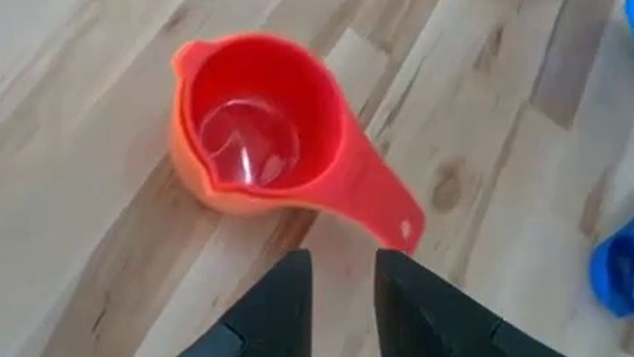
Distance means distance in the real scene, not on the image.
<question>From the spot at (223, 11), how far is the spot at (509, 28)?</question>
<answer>Looks like 8.6 inches.</answer>
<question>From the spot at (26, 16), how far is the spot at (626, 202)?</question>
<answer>Looks like 16.3 inches.</answer>
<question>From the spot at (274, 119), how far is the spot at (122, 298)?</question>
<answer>Looks like 4.8 inches.</answer>
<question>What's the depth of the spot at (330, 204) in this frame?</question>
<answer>Maybe 10.4 inches.</answer>
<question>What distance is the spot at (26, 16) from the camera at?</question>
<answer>Estimated at 11.4 inches.</answer>
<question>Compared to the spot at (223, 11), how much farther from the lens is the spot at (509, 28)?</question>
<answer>I'd say 3.5 inches.</answer>
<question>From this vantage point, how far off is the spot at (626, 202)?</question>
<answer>Looks like 16.5 inches.</answer>
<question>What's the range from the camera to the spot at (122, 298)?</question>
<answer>10.6 inches, roughly.</answer>
